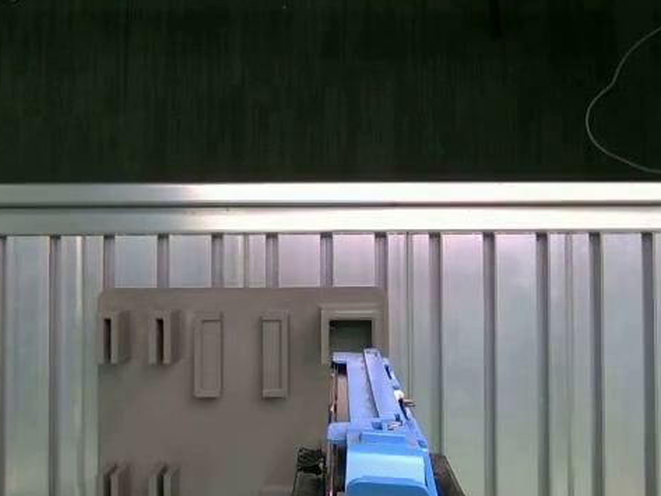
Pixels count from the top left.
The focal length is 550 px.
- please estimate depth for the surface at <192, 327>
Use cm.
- About 39.2 cm from the camera.
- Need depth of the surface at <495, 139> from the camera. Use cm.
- I'd say 123.6 cm.
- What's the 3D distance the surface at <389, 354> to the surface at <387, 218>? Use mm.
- approx 99 mm
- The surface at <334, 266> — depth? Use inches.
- Looks like 15.9 in.
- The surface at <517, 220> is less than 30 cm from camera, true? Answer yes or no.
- no
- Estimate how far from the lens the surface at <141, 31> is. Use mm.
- I'd say 1228 mm.
